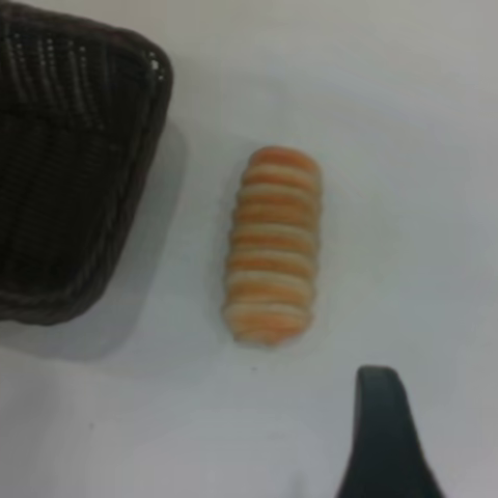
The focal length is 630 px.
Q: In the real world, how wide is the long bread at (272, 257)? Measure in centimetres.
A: roughly 6.1 centimetres
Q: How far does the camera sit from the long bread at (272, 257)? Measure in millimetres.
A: The camera is 416 millimetres from the long bread at (272, 257).
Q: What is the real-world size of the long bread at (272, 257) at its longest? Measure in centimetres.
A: Somewhere around 14.1 centimetres.
